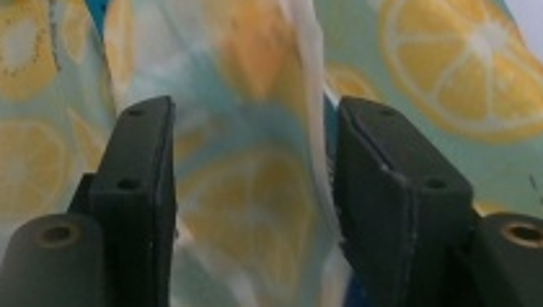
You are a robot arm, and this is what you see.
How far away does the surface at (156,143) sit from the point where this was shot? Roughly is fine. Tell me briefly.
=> From the viewpoint of this photo, the surface at (156,143) is 9 centimetres away.
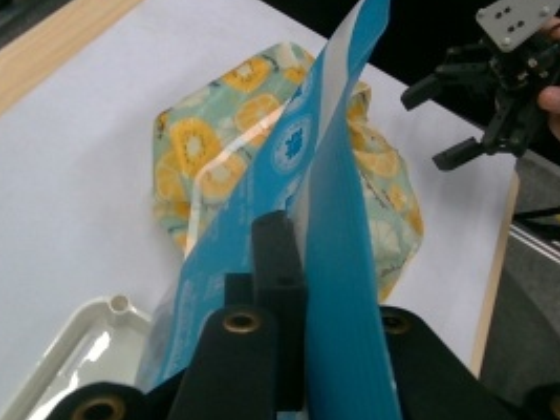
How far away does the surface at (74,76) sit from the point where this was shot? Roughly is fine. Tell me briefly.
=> From the viewpoint of this photo, the surface at (74,76) is 46 centimetres away.
